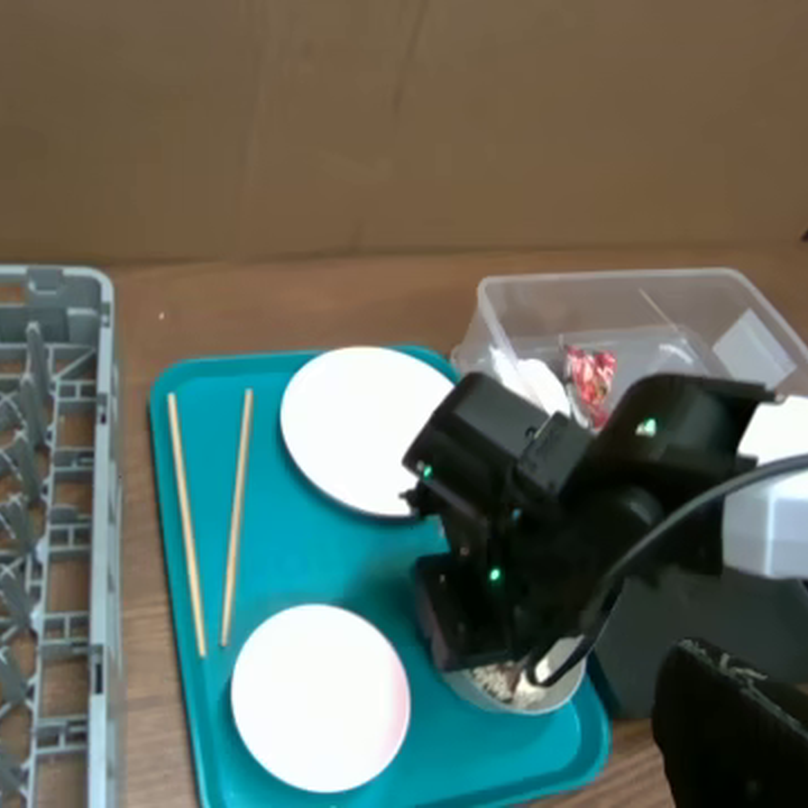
Operator: what correction lines the end effector up with the pink plate at pixel (319, 676)? horizontal and vertical
1) 0.7 centimetres right, 32.2 centimetres down 2) 0.7 centimetres right, 32.2 centimetres up
Robot: 1
Operator: Does the TCP fall short of the pink plate at pixel (319, 676) after 47 centimetres along its heading?
1) Yes 2) No
Robot: 2
